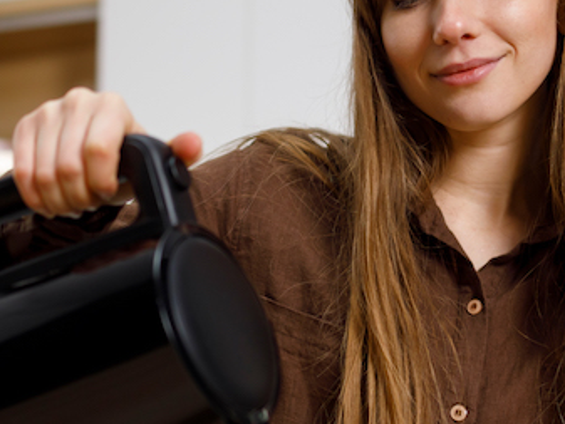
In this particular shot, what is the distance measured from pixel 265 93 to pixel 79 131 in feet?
5.80

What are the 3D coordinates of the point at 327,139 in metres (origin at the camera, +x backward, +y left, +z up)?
(-1.11, -0.04, 0.06)

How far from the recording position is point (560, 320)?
102 cm

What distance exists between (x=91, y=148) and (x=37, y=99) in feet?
7.72

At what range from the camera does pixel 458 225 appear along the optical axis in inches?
42.9

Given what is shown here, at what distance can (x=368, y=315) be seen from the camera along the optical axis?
38.0 inches

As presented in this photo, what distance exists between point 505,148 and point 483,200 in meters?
0.05

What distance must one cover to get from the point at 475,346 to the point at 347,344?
12cm

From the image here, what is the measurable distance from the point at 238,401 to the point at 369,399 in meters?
0.40

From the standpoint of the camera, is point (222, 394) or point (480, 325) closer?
point (222, 394)

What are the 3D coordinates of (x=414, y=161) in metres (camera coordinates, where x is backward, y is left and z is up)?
(-1.09, -0.11, 0.04)

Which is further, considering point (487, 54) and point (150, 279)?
point (487, 54)

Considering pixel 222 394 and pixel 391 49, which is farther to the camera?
pixel 391 49

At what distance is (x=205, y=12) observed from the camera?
251 cm

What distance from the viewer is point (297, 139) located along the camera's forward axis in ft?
3.61

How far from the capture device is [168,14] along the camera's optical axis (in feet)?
8.34

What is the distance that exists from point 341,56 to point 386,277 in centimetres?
144

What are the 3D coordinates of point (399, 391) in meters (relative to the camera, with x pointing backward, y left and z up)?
(-0.93, -0.09, -0.13)

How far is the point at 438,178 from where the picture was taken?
1109mm

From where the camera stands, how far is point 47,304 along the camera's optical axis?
1.86 feet

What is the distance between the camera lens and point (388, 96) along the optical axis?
3.59 feet
